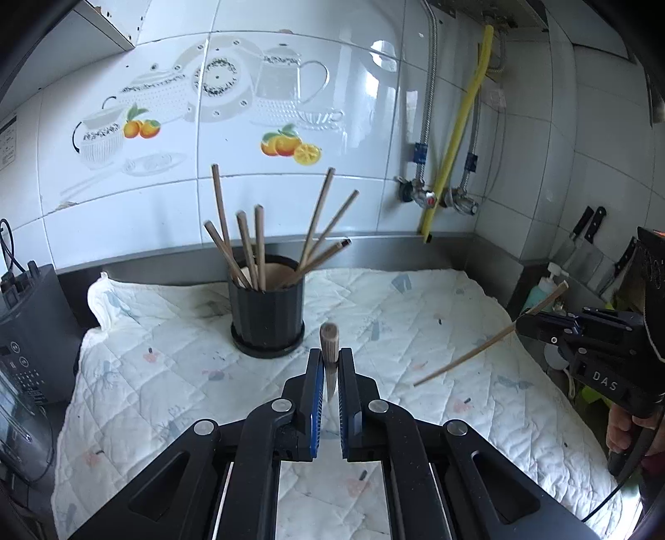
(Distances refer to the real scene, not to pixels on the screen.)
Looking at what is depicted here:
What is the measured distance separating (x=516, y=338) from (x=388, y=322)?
28.5cm

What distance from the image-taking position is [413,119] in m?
0.395

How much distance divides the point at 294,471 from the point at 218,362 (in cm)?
18.3

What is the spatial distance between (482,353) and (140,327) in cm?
58.8

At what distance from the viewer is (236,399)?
0.276 meters

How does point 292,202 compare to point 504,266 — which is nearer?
point 292,202

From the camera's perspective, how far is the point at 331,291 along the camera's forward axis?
471 millimetres

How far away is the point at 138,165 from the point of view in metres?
0.269

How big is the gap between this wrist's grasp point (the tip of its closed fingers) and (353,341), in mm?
267

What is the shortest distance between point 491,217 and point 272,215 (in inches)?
21.48

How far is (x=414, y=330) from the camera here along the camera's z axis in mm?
427

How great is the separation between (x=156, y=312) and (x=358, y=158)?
17.38 inches

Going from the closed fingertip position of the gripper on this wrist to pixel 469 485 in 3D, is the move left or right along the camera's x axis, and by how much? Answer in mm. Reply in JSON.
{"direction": "right", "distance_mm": 34}

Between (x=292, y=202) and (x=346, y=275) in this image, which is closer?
(x=292, y=202)

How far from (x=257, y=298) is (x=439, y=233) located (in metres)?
0.453

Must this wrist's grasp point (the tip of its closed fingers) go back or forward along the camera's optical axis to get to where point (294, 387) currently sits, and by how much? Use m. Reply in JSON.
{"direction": "back", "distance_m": 0.033}

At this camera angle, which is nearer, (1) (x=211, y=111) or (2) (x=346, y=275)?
(1) (x=211, y=111)

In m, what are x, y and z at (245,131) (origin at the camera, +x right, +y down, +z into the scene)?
(-0.131, -0.237, 0.315)

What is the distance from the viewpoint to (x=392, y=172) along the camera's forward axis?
1.462 feet

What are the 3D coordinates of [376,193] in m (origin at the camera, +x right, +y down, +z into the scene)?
(0.083, -0.181, 0.459)

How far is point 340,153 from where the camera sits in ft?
1.284

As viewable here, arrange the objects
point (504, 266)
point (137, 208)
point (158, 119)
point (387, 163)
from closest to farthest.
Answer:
1. point (158, 119)
2. point (137, 208)
3. point (387, 163)
4. point (504, 266)

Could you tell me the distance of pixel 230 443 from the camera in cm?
6.5

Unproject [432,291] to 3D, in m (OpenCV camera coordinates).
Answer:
(0.212, 0.007, 0.518)

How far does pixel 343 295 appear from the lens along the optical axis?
0.476 m

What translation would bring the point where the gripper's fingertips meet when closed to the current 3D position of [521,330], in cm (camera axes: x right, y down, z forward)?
(15.7, 0.0, 3.7)

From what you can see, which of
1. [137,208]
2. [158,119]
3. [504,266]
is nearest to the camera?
[158,119]
